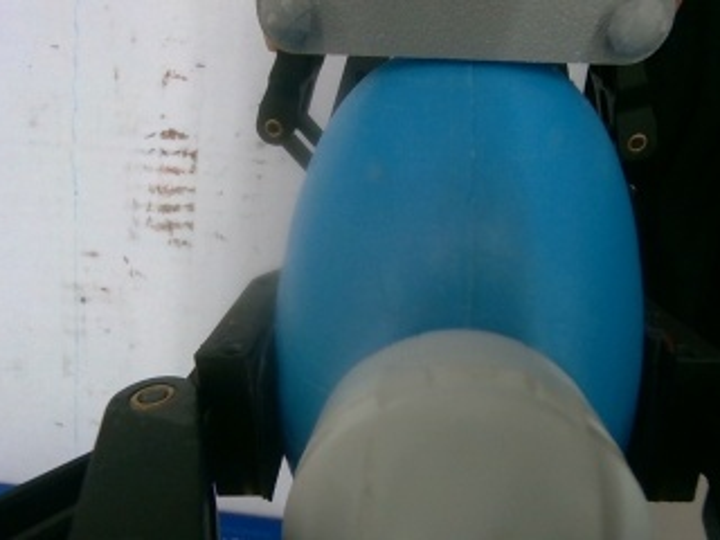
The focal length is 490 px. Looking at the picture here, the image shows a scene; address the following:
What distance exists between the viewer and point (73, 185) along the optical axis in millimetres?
316

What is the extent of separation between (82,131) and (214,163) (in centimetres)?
8.4

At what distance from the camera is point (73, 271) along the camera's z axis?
12.89 inches

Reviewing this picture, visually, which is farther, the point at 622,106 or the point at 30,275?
the point at 30,275

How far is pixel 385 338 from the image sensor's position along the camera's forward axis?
70 millimetres

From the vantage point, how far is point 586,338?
2.70 inches

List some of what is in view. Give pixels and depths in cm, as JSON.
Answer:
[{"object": "pale frosted cap", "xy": [466, 448], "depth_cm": 5.3}]

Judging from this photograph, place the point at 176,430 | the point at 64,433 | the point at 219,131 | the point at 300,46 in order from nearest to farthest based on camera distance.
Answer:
1. the point at 176,430
2. the point at 300,46
3. the point at 219,131
4. the point at 64,433

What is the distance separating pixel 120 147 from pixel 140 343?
0.127m

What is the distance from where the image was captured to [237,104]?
0.973 ft

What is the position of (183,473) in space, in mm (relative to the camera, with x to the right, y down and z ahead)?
(-20, 24, 58)

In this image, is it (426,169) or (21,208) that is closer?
(426,169)

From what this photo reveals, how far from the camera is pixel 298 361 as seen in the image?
0.078 m

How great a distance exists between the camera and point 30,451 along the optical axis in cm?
35.7

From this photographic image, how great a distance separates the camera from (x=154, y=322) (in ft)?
1.080

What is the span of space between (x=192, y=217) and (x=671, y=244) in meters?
0.339

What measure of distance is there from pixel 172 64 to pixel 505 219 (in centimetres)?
28.7

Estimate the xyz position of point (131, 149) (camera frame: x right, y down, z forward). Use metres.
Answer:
(-0.140, -0.074, 0.308)
